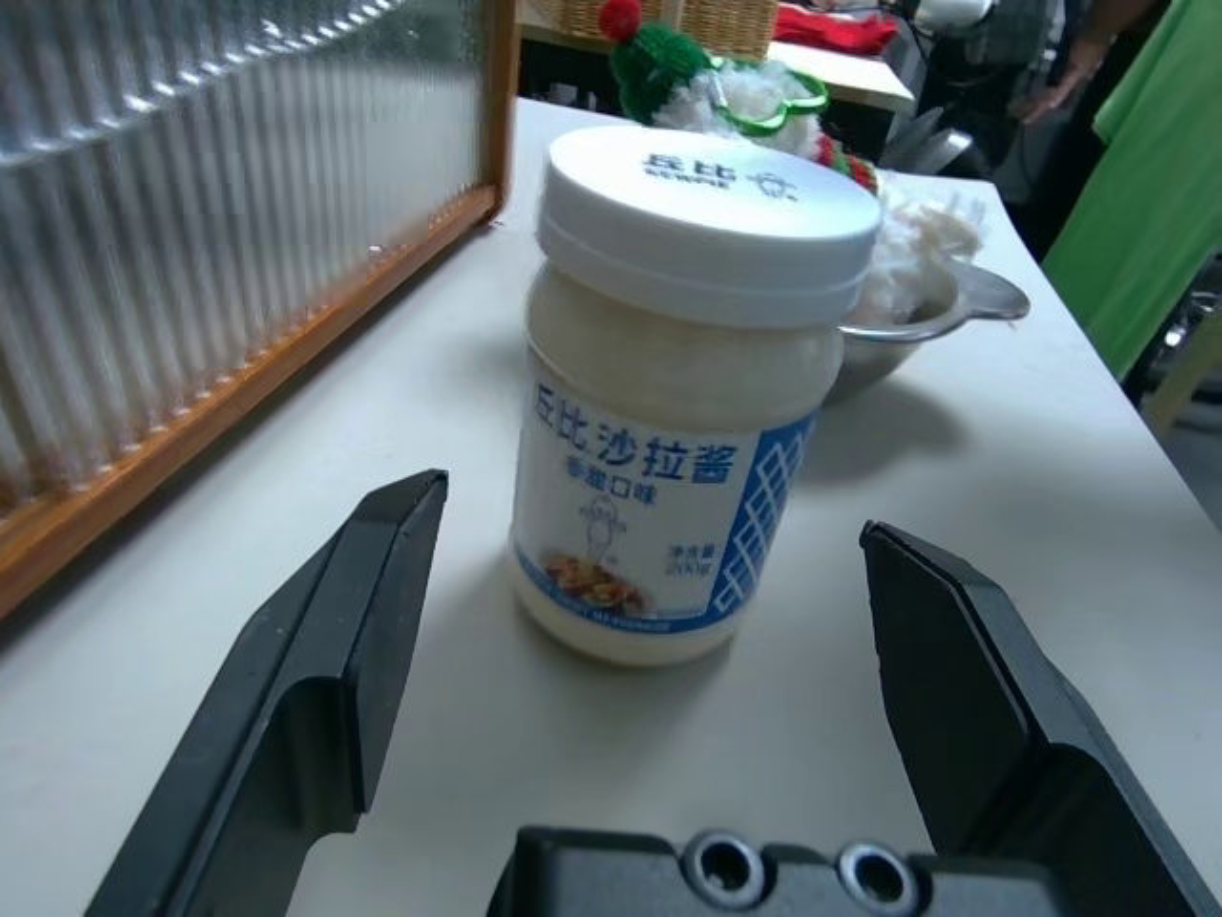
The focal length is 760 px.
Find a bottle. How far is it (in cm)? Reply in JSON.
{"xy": [673, 383], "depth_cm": 13.9}
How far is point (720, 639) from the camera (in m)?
0.186
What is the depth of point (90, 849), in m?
0.141
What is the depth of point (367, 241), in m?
0.289
